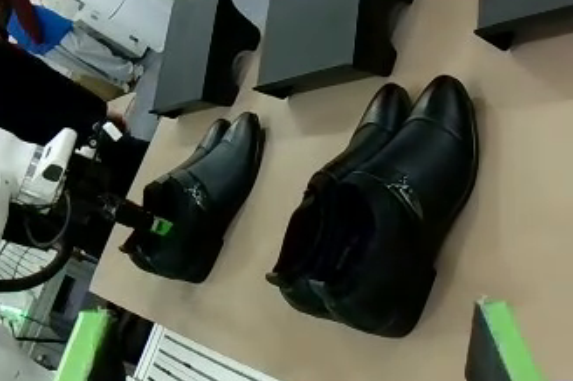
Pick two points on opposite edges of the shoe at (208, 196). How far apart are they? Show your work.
Real size ~ 11.5 cm
Endpoints: (165, 175), (236, 210)
Apparent size = sqrt((236 - 165)**2 + (210 - 175)**2) = 79 px
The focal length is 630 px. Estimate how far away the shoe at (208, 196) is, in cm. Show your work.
Depth = focal length * real size / apparent size = 630 * 11.5 / 79 = 91.7 cm
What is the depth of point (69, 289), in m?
2.167
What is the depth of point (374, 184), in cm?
55.9
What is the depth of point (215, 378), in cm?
100.7
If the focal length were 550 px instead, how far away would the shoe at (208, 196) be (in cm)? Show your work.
Depth = focal length * real size / apparent size = 550 * 11.5 / 79 = 80.1 cm
